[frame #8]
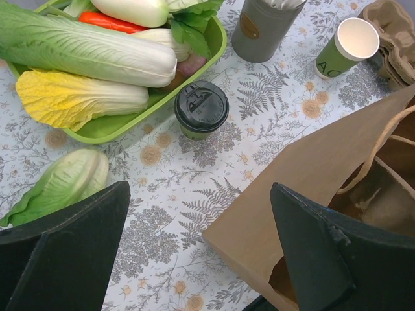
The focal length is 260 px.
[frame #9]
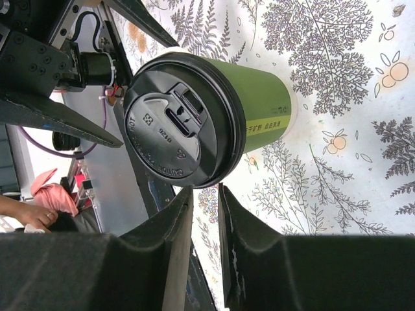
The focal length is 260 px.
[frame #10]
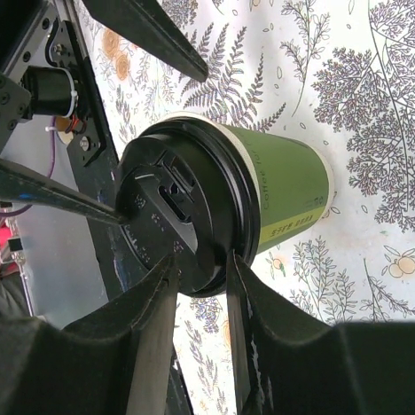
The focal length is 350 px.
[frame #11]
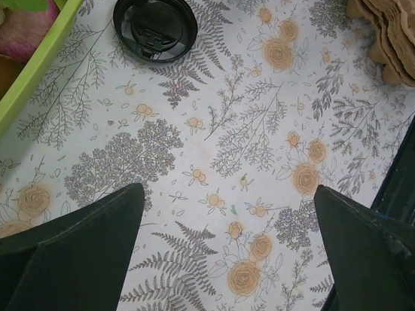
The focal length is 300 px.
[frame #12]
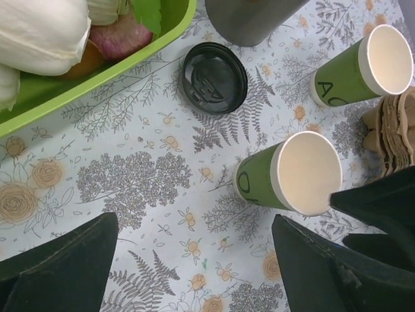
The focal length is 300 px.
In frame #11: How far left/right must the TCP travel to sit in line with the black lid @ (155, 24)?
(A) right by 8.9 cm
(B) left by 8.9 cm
B
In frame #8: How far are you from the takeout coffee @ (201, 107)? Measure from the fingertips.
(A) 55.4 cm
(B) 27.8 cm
B
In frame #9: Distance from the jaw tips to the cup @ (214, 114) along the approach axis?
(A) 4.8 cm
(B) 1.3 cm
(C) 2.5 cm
C
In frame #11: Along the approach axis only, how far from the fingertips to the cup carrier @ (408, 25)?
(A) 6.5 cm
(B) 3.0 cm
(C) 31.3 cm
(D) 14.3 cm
C
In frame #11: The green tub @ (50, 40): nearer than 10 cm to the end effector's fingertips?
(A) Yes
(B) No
B
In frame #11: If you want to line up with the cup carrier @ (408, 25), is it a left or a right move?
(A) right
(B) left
A
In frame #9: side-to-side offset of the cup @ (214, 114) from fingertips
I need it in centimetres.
right by 0.5 cm
